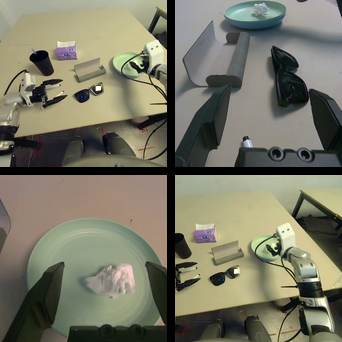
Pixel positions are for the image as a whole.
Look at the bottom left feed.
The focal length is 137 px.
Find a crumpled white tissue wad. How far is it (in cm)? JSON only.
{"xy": [112, 279], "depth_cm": 19.2}
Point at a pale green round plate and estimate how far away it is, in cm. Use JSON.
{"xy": [54, 259], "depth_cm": 20.4}
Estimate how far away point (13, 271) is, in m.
0.197
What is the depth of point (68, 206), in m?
0.290
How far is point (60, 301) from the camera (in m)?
0.178
